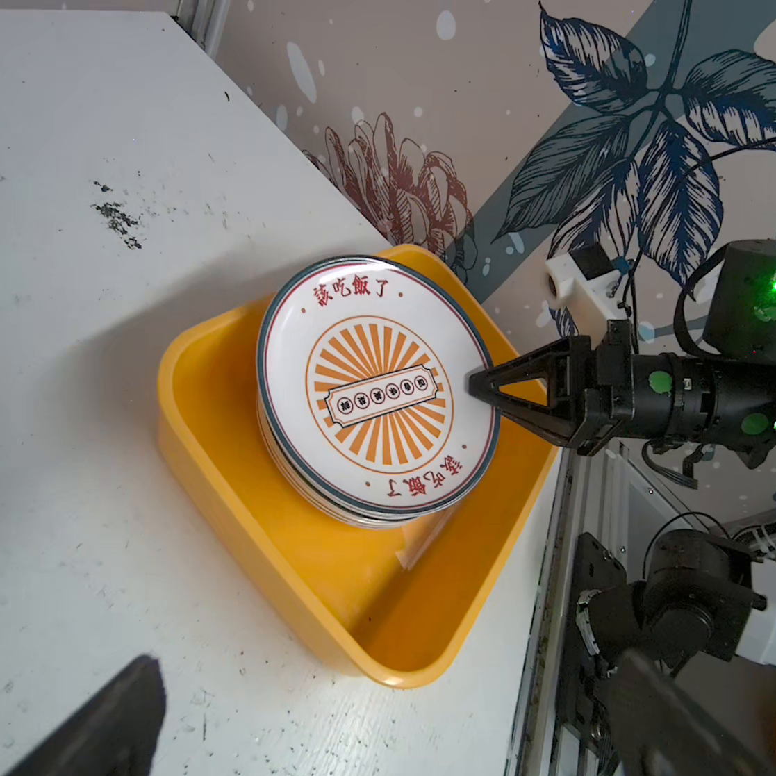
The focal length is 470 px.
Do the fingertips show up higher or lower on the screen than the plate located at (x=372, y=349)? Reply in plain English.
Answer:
In the image, the fingertips appear lower than the plate located at (x=372, y=349).
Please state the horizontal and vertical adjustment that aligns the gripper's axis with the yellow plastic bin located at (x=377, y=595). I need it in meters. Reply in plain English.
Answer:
You'd move 0.003 meters left and 0.190 meters down.
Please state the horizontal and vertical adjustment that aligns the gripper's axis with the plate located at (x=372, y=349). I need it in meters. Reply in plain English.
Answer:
Shift 0.006 meters left and 0.035 meters down.
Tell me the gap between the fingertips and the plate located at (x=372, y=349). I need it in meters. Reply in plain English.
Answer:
I estimate 0.278 meters.
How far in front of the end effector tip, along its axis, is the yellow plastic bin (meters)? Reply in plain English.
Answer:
Around 0.196 meters to go.
